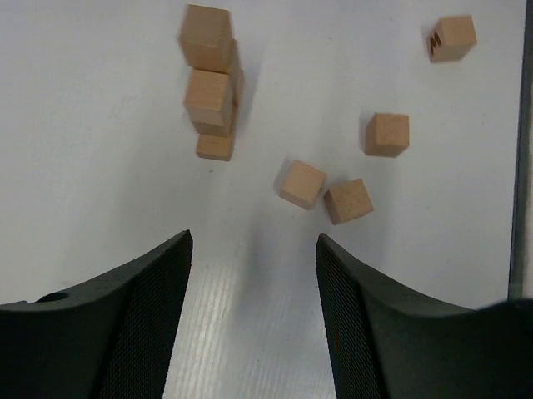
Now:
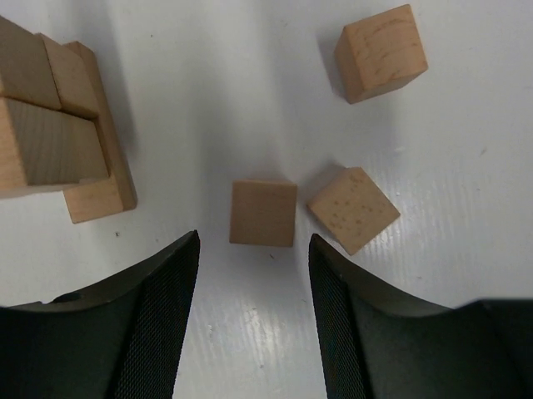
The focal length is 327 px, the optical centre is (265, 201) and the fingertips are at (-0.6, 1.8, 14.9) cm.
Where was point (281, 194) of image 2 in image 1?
[316, 175]
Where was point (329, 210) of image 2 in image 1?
[338, 192]
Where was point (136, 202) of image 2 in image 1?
[230, 158]
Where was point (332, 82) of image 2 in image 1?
[360, 142]
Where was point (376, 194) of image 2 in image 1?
[364, 195]
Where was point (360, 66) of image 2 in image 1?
[377, 132]
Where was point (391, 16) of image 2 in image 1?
[399, 117]
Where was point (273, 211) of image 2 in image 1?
[309, 181]
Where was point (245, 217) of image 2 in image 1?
[293, 178]
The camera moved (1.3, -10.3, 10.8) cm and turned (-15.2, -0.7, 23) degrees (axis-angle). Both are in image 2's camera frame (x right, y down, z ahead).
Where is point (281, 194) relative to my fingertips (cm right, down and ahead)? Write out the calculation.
Match in image 1: (316, 175)
Lens distortion: small
Without the rotation = (316, 175) rotated by (15.2, 0.7, -23) degrees = (290, 65)
Disparity in y = 65 - 194 = -129 px
Pixels from centre = 65 - 201 = -136 px
Depth = (focal length * move down - pixels from centre * move ahead) / disparity = (327 * (-10.3) - (-136) * 10.8) / (-129) = (-3368.1 - (-1468.8)) / (-129) = -1899.3 / (-129) = 14.7 cm
Right of the camera = (x - centre x) * depth / focal length = (281 - 265) * 14.7 / 327 = 0.7 cm
Down from the camera = (y - centre y) * depth / focal length = (194 - 201) * 14.7 / 327 = -0.3 cm
From the fingertips = (right, down, depth) - fingertips = (0.7, -0.3, 14.7) - (-0.6, 1.8, 14.9) = (1.3, -2.1, -0.2) cm
Is that point where the fingertips would close? maybe
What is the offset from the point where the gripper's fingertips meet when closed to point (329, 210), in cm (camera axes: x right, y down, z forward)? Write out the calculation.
Match in image 1: (338, 192)
Lens distortion: small
Without the rotation = (338, 192) rotated by (15.2, 0.7, -23) degrees = (318, 74)
Disparity in y = 74 - 210 = -136 px
Pixels from centre = 74 - 201 = -127 px
Depth = (focal length * move down - pixels from centre * move ahead) / disparity = (327 * (-10.3) - (-127) * 10.8) / (-136) = (-3368.1 - (-1371.6)) / (-136) = -1996.5 / (-136) = 14.7 cm
Right of the camera = (x - centre x) * depth / focal length = (329 - 265) * 14.7 / 327 = 2.9 cm
Down from the camera = (y - centre y) * depth / focal length = (210 - 201) * 14.7 / 327 = 0.4 cm
From the fingertips = (right, down, depth) - fingertips = (2.9, 0.4, 14.7) - (-0.6, 1.8, 14.9) = (3.5, -1.4, -0.2) cm
Is that point where the fingertips would close? maybe
